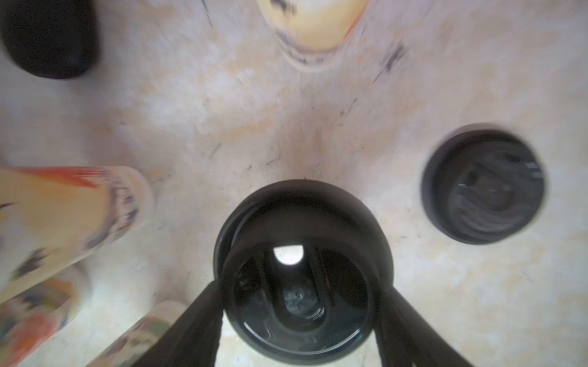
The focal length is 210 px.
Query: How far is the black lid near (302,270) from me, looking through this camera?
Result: 9 centimetres
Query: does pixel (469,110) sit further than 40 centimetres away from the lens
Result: no
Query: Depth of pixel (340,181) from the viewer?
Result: 19 centimetres
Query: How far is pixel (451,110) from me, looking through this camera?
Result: 17 centimetres
